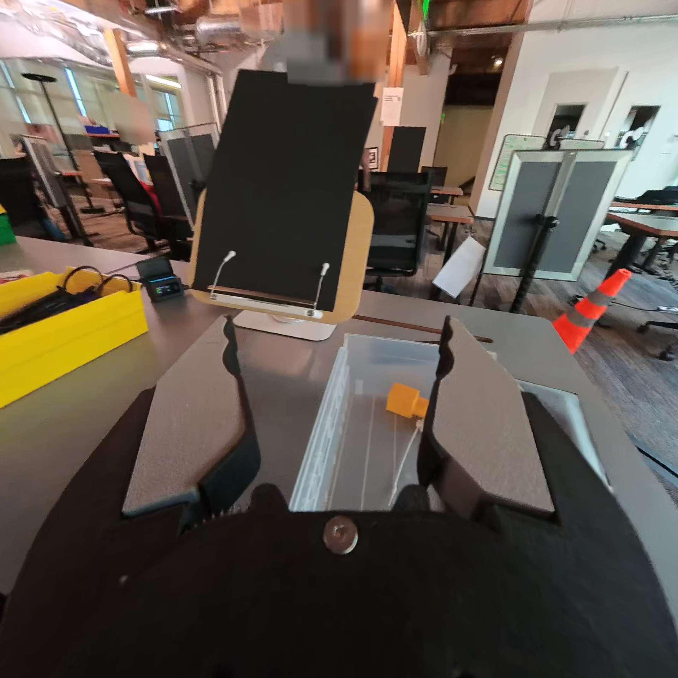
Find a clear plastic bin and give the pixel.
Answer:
(330, 422)

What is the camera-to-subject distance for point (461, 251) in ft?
7.476

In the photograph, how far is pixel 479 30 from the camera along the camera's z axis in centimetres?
463.9

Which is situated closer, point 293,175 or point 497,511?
point 497,511

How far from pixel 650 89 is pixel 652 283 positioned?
3777 mm

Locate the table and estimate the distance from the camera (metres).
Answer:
(282,378), 0.485 metres

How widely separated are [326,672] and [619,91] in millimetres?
7606

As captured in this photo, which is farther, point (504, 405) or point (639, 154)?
point (639, 154)

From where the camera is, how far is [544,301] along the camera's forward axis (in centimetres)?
268.4

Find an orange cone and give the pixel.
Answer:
(590, 308)

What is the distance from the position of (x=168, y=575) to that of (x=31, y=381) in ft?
1.920

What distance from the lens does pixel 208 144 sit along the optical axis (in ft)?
2.836

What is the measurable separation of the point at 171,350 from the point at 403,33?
515.4 cm

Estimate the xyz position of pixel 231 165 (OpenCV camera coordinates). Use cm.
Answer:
(-20.6, -33.4, 54.6)

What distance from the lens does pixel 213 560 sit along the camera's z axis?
46 millimetres

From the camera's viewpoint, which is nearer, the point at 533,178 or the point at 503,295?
the point at 533,178

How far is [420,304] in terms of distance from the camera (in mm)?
752

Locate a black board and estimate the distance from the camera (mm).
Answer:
[286,205], 522 mm

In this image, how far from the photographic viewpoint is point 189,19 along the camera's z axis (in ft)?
16.019

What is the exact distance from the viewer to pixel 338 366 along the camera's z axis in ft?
1.190

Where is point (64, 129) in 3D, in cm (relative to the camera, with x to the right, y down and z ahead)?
(-470.4, -358.0, 486.7)

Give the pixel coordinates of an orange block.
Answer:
(405,400)
